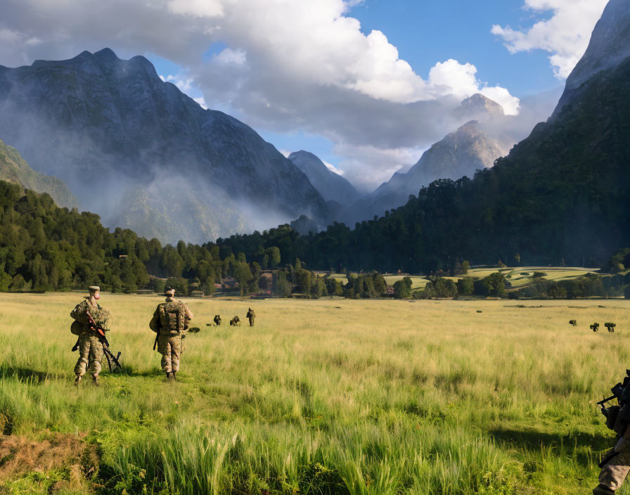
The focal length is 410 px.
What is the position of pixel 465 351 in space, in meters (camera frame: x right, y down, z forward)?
(5.31, 3.65, 14.54)

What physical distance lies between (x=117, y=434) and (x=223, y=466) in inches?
93.2

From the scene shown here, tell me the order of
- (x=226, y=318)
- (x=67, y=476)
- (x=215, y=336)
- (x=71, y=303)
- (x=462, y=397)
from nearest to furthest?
(x=67, y=476)
(x=462, y=397)
(x=215, y=336)
(x=226, y=318)
(x=71, y=303)

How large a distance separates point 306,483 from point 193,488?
1.25m

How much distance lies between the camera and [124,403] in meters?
7.58

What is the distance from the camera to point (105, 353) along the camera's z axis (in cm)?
1052

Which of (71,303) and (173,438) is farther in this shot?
(71,303)

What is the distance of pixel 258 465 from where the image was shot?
192 inches

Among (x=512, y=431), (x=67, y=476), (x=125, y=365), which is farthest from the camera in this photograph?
(x=125, y=365)

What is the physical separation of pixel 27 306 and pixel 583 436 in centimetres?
4153

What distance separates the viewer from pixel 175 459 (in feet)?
15.9

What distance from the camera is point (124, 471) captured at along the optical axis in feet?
16.2

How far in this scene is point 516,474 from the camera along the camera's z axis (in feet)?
16.8

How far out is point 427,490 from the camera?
14.3ft

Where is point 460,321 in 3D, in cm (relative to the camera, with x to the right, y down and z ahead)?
(1216, 618, 3444)

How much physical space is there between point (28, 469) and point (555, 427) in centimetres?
834

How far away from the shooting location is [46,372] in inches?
393

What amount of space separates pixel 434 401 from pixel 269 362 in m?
5.30

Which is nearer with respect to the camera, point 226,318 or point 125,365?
point 125,365

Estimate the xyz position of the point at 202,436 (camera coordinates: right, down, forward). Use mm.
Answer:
(-1434, 2414, 5285)

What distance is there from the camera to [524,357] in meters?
13.3

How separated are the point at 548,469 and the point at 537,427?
7.48 feet
